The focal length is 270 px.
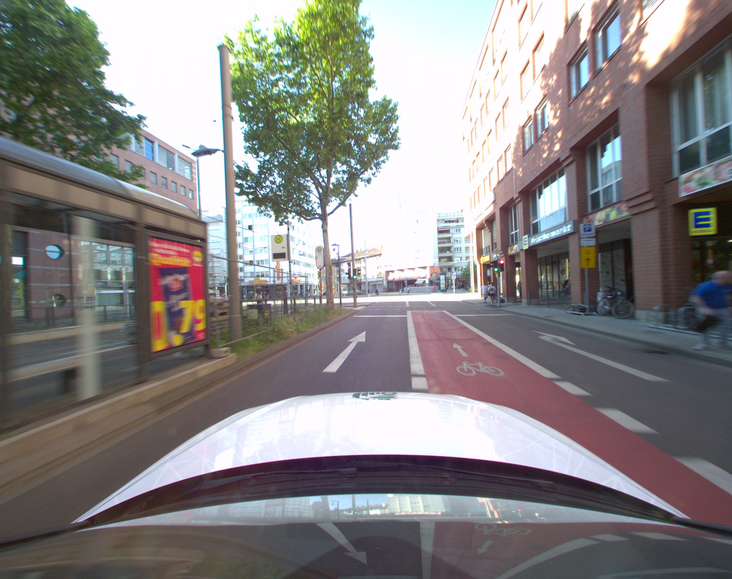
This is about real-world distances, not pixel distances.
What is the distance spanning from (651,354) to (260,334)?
927 centimetres

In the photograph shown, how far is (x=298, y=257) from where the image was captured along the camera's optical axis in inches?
2755

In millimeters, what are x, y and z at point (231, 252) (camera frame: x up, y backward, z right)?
(847, -6542, -3323)

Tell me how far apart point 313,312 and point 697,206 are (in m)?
13.6

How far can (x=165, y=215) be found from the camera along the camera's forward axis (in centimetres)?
430

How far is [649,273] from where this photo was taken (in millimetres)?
8929

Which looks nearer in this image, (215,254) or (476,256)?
(215,254)

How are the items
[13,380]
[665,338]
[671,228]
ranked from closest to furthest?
[13,380], [665,338], [671,228]

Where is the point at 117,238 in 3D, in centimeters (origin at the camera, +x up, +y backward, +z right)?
(93, -521, -481)

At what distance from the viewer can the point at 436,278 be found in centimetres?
7815

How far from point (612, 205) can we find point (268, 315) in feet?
44.2

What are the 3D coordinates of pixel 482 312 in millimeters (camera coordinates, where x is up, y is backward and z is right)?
(-1386, -15758, 6398)

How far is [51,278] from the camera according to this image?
73.1 feet

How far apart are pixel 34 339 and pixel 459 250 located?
261 ft

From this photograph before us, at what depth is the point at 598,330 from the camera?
8.41 meters

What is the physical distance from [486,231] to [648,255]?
64.4 ft

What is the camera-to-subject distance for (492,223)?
83.9ft

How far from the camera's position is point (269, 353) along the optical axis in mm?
6301

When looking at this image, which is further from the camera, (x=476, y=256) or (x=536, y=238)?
(x=476, y=256)

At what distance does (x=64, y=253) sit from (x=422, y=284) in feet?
226

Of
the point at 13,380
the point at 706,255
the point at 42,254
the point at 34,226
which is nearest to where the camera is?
the point at 13,380

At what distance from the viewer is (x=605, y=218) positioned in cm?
1107

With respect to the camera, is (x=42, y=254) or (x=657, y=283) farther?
(x=42, y=254)
